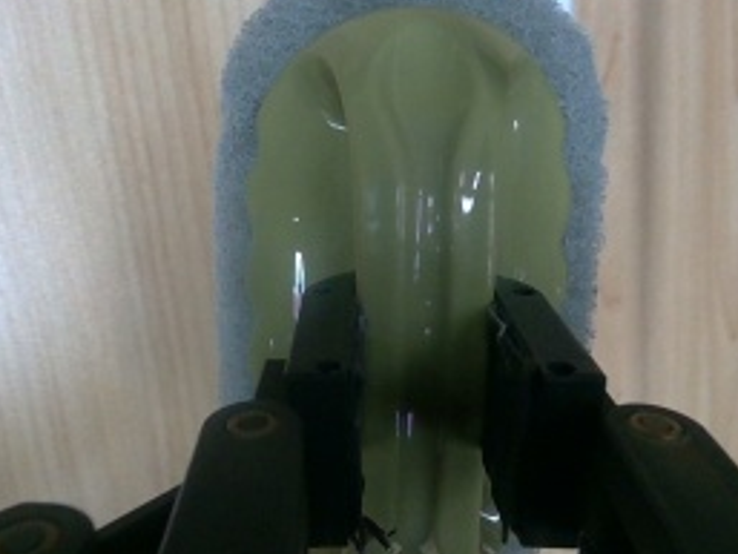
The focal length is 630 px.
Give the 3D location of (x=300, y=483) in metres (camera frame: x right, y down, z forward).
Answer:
(-0.007, 0.021, 0.062)

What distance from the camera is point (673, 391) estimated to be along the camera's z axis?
0.855 ft

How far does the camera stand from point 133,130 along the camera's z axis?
0.580ft

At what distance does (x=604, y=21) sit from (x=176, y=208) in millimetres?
159

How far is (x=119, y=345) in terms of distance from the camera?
18.4 cm

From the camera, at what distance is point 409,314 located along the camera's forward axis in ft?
0.300

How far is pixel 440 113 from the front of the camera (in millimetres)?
92

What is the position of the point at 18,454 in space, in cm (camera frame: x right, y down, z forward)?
(-10.4, 5.3, 18.0)

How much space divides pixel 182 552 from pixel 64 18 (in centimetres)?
16.2

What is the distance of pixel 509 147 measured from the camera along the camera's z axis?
0.100 metres

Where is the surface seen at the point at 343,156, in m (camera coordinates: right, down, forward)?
(-0.004, -0.018, 0.095)

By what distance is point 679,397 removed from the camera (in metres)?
0.262

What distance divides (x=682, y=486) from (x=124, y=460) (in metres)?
0.171

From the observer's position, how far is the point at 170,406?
7.58 inches

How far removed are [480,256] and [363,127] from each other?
2.5cm

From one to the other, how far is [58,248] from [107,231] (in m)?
0.014

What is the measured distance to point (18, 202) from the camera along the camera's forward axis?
170 millimetres

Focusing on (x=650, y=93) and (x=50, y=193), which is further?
(x=650, y=93)

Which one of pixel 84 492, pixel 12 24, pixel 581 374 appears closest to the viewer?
pixel 581 374

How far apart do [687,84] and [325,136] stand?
197mm

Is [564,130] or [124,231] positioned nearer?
[564,130]

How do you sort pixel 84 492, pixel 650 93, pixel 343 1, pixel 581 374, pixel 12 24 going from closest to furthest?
pixel 581 374 < pixel 343 1 < pixel 12 24 < pixel 84 492 < pixel 650 93

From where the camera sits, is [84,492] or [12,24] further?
[84,492]
